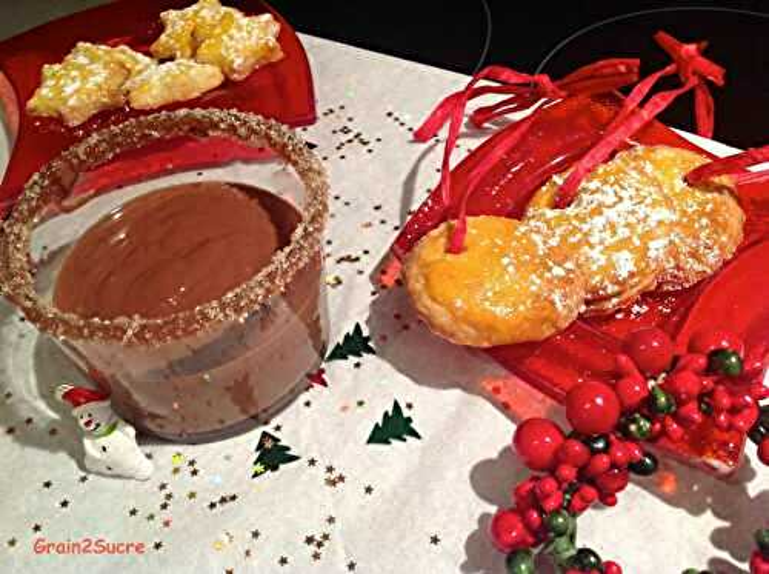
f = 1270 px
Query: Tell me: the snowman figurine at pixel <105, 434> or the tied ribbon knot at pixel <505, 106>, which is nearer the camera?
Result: snowman figurine
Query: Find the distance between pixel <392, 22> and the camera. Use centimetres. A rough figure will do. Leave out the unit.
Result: 54
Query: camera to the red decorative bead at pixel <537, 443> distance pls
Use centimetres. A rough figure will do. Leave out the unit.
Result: 32
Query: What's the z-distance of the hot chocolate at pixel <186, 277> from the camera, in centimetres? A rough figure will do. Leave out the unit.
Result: 34
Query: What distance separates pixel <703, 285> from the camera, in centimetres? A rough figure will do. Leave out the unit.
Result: 35
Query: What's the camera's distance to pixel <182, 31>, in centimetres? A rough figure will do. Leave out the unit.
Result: 46
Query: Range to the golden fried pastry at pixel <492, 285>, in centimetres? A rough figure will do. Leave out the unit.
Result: 34
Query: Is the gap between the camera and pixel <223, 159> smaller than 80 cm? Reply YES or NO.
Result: YES
